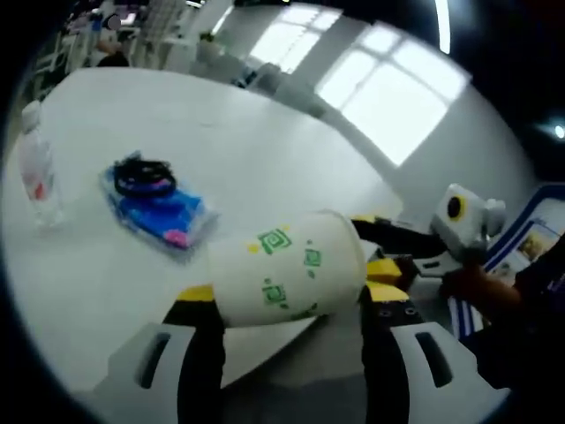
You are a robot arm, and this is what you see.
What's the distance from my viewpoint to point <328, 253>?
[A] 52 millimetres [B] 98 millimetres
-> [B]
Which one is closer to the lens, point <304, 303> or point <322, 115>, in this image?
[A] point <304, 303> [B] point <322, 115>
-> [A]
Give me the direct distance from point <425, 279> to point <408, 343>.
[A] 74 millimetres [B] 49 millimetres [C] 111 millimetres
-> [C]
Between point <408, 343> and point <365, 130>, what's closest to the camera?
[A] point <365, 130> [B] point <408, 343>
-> [B]
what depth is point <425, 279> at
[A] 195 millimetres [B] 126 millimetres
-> [B]
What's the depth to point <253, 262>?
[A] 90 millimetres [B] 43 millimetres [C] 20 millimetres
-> [A]
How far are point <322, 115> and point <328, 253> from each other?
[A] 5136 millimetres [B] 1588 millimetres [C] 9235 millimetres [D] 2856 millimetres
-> [D]
